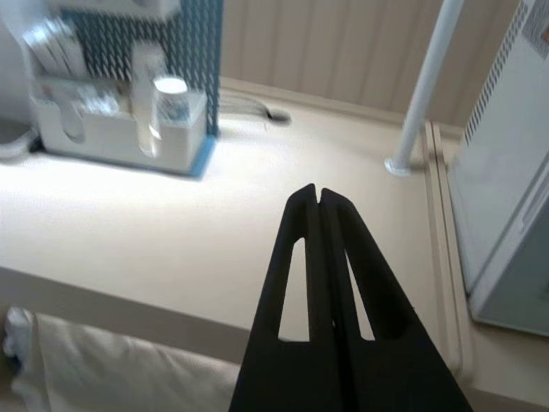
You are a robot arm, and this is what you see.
How far back is the spot at <22, 98> relative to the spot at <531, 55>, as seen by the camera, in metres?

0.216 metres.

Measure how far the spot at <128, 381> and the spot at <126, 10> are from each other. In metres, please.

0.703 metres.

How far into the scene is the spot at <81, 179>, counting from the camera, in metres?

0.809 metres.

How far from the camera would you say the spot at <126, 10> is, in metres?

0.733 metres.

